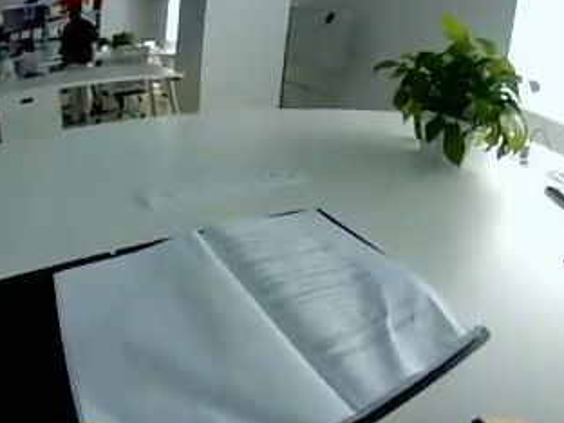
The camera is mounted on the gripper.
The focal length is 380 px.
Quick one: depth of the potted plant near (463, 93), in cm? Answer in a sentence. The z-distance from the camera to the potted plant near (463, 93) is 78.4 cm.
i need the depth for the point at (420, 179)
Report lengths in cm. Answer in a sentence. From the lens, the point at (420, 179) is about 77.7 cm away.
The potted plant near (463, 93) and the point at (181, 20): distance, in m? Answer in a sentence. The distance of the potted plant near (463, 93) from the point at (181, 20) is about 2.771 m.
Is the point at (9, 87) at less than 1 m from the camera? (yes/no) No
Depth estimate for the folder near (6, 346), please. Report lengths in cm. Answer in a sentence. From the lens, the folder near (6, 346) is about 26.9 cm away.
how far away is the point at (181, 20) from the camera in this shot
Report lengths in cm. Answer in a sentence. Measured from the camera, the point at (181, 20) is 285.8 cm away.
